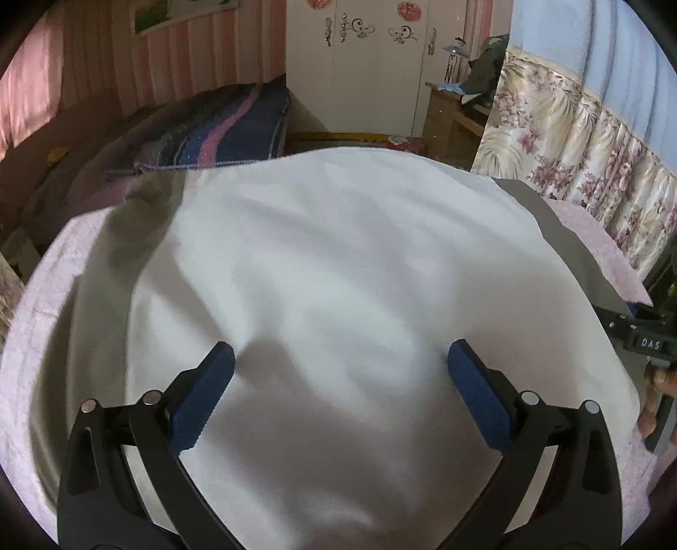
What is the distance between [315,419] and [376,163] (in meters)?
0.22

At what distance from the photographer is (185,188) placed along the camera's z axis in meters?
0.22

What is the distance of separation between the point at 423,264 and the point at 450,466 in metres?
0.12

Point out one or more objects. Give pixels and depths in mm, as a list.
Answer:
- garment (338,262): 154 mm
- striped blanket (220,126): 1075 mm

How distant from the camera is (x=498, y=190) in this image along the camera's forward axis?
9.18 inches

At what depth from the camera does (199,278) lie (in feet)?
0.48

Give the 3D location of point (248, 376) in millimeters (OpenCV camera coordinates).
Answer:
(-42, 49, 109)

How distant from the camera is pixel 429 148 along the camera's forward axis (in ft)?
5.68

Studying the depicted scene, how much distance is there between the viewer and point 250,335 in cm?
12.4

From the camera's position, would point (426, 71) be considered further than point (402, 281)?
Yes

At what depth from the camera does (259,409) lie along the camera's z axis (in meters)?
0.10

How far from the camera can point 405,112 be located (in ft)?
6.90

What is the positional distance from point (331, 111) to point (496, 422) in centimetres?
252.0

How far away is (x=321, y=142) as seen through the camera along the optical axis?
2.21 metres

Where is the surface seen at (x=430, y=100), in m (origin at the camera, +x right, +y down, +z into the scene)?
(0.677, -1.255, 1.536)

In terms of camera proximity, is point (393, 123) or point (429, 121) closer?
point (429, 121)

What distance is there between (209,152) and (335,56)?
1.62 metres
